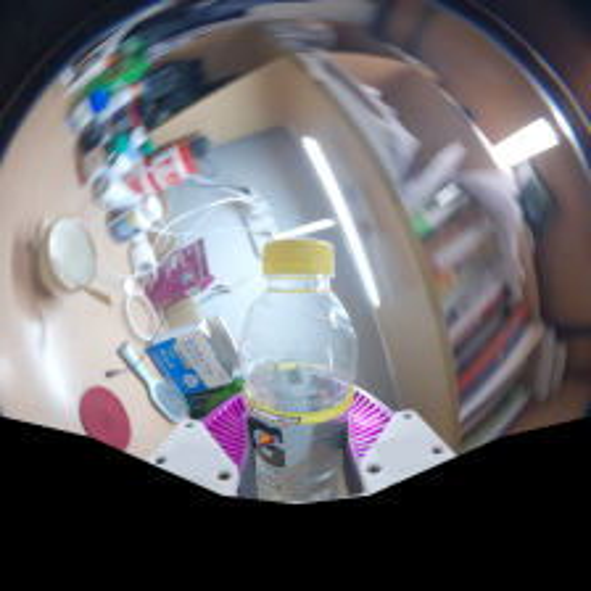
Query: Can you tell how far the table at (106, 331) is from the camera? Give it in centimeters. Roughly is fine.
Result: roughly 26 cm
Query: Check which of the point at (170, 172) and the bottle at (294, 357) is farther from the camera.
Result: the point at (170, 172)
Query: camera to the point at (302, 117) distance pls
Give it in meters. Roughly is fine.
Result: roughly 0.40 m
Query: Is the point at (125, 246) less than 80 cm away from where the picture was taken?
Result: yep
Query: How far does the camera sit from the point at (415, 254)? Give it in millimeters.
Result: roughly 273 mm
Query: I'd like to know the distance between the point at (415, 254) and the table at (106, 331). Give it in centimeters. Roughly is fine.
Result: roughly 47 cm
